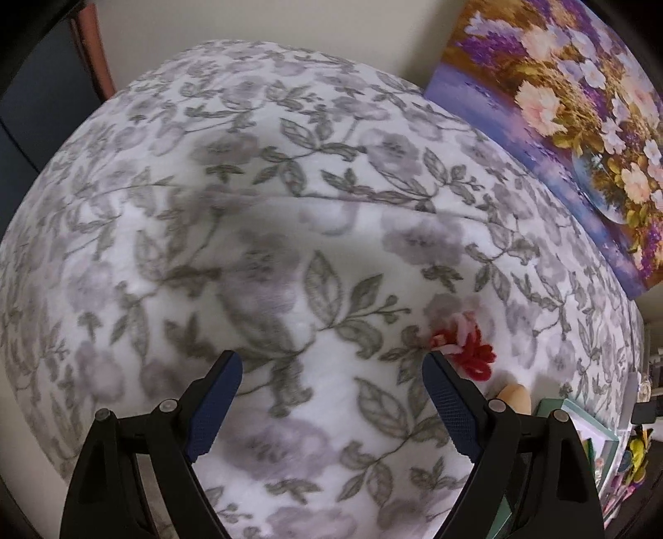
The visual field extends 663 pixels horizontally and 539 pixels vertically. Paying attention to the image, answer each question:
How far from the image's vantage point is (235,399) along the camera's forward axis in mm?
147

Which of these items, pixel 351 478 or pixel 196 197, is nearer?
pixel 351 478

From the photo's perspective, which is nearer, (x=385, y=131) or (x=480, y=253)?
(x=480, y=253)

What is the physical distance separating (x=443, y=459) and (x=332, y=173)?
10.07 inches

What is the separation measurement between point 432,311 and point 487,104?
0.31 m

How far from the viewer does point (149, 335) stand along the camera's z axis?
15.0cm

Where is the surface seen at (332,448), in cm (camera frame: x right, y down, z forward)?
(0.2, 11.0, 14.5)

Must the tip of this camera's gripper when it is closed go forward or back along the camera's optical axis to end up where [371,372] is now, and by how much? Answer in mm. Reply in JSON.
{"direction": "forward", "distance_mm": 33}

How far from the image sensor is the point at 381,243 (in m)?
0.19

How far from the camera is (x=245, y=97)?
0.777ft

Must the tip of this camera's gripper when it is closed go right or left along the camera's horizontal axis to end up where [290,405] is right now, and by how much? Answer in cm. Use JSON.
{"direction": "left", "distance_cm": 2.5}

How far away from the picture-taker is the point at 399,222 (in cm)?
19.0

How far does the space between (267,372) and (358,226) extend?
0.12 metres

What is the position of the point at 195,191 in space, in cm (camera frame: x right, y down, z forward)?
(-10.9, -7.5, 17.5)

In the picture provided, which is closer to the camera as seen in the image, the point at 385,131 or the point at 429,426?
the point at 429,426

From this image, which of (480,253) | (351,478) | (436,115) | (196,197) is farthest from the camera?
(436,115)

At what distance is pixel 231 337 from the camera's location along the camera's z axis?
0.523 feet

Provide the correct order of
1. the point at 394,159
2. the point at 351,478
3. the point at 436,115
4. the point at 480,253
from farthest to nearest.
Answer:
the point at 436,115 → the point at 394,159 → the point at 480,253 → the point at 351,478

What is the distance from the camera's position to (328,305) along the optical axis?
174 millimetres

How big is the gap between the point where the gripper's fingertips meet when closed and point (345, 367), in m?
0.04

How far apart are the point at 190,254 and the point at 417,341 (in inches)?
7.14

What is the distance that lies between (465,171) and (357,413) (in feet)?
0.86

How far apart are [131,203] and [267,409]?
0.697ft

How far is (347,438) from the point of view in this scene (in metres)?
0.15

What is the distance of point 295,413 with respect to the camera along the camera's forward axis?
0.492 ft

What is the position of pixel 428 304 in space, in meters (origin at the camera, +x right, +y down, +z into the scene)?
(0.075, 0.015, 0.183)

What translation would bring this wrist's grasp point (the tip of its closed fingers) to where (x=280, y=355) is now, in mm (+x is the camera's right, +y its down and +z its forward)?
(-32, 12, 30)
